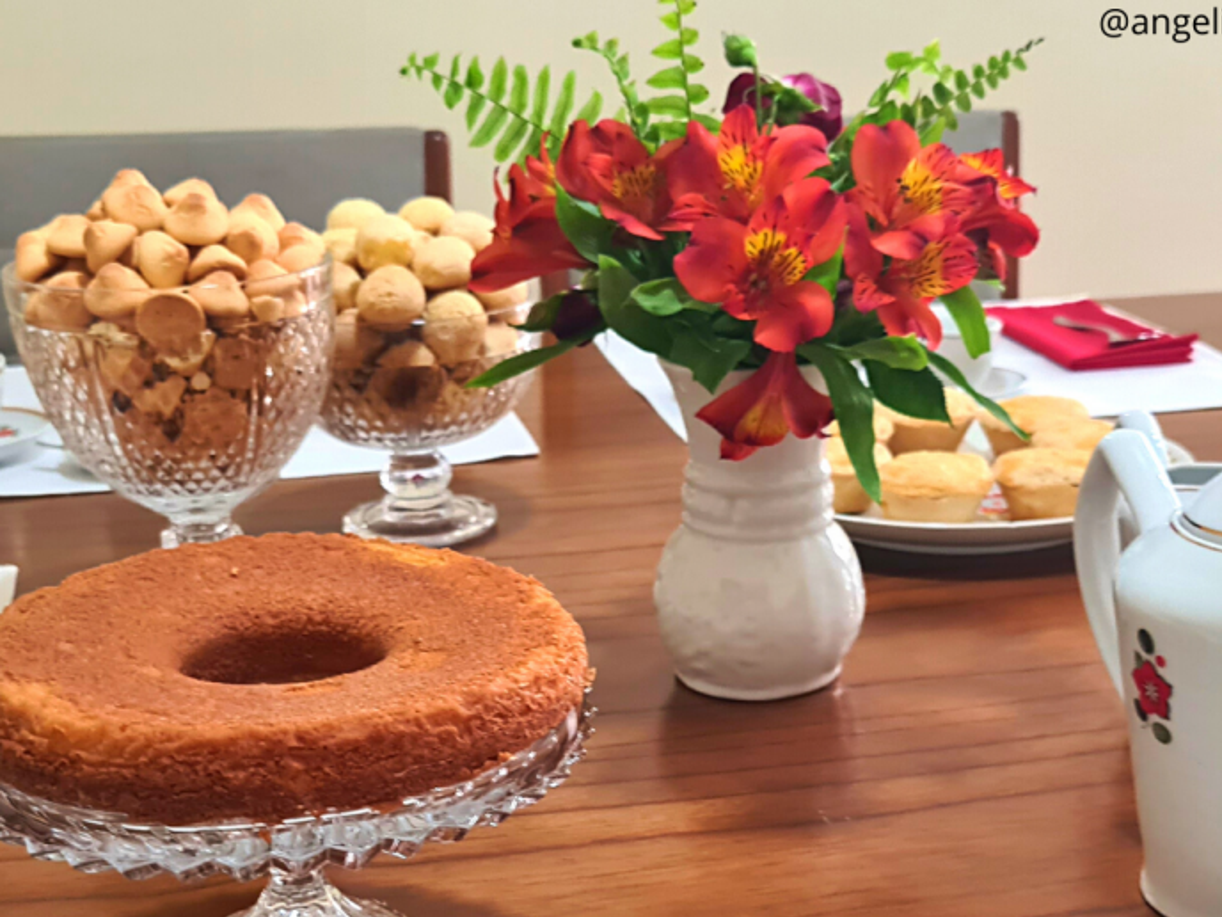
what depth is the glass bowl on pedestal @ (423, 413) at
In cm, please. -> Approximately 147.3 cm.
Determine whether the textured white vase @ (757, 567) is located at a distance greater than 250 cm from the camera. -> No
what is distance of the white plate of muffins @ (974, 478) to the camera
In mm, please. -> 1399 mm.
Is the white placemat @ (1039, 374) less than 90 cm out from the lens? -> No
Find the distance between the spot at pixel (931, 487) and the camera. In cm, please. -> Roughly 138.6 cm.
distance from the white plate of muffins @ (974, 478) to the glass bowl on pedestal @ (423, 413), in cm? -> About 33.7 cm apart.
